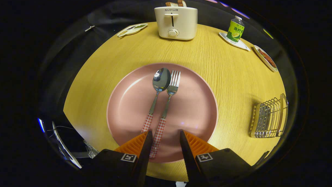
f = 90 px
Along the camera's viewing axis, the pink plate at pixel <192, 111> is 0.151 m out.
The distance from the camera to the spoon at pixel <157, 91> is 0.173 m.
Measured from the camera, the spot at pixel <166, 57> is 0.223 m away.
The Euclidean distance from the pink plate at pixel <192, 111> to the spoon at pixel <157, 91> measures 0.079 m.
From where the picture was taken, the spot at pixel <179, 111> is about 0.155 m away.
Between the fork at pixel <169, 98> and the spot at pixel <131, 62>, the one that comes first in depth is the fork at pixel <169, 98>.
